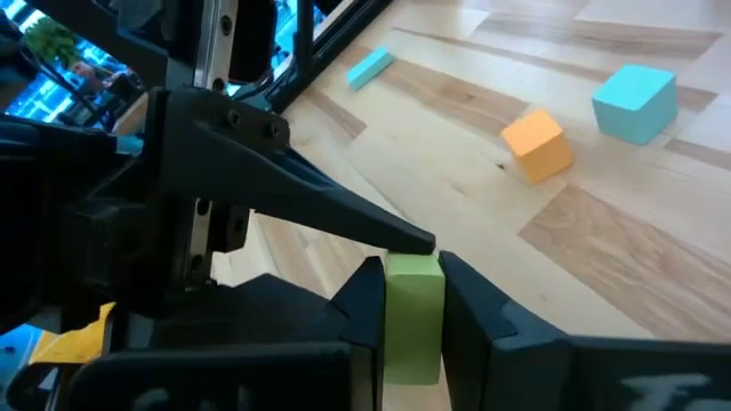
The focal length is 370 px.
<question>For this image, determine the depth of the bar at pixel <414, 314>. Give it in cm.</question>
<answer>9.1 cm from the camera.</answer>
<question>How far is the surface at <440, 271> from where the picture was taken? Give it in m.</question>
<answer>It's 0.094 m away.</answer>
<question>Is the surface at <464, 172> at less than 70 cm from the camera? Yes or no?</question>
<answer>Yes.</answer>
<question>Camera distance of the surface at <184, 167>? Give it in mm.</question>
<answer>I'd say 109 mm.</answer>
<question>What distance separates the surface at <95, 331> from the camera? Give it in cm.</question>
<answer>46.4 cm, roughly.</answer>
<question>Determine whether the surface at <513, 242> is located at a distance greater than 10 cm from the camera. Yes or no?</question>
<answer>Yes.</answer>
